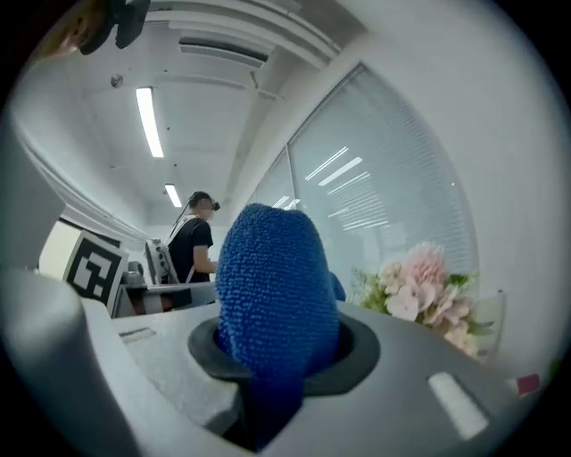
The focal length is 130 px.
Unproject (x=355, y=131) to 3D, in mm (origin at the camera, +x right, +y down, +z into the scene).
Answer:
(448, -635, 718)

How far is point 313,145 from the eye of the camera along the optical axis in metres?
1.066

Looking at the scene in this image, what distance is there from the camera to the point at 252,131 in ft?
7.255

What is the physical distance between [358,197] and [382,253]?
13.51 inches

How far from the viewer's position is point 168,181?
289.0 cm

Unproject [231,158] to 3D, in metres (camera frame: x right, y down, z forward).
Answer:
(-1.272, -1.596, 2.748)

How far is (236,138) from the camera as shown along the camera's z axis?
2.307 m

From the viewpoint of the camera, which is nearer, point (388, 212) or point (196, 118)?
point (388, 212)

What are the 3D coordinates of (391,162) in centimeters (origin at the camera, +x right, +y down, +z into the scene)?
(53.9, -34.4, 55.5)

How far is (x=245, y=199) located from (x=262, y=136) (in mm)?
1309

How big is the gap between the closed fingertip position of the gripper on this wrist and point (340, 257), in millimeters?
823

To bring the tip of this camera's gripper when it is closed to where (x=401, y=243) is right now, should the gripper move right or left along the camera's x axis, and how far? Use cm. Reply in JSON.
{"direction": "right", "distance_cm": 55.2}

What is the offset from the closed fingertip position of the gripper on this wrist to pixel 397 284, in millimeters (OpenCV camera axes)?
(126, 8, 9)

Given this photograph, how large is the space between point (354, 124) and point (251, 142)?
234.6cm

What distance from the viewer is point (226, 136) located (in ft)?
7.211

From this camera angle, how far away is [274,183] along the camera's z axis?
1.708 meters

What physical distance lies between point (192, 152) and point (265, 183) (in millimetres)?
2019

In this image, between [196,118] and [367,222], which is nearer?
[367,222]

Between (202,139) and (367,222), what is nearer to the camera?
(367,222)

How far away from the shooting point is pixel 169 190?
8.134 feet

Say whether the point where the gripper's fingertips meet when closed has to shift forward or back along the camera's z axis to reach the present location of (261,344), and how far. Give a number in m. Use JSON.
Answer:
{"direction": "back", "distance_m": 0.059}

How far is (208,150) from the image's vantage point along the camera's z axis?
241.6 centimetres

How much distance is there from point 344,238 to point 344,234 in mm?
28

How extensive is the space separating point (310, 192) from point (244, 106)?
2.039 metres

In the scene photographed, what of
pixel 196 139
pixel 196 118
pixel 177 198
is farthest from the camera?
pixel 177 198

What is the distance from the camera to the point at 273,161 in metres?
1.689

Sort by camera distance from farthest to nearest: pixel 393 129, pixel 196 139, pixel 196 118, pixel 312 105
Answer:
pixel 196 139 > pixel 196 118 > pixel 312 105 > pixel 393 129
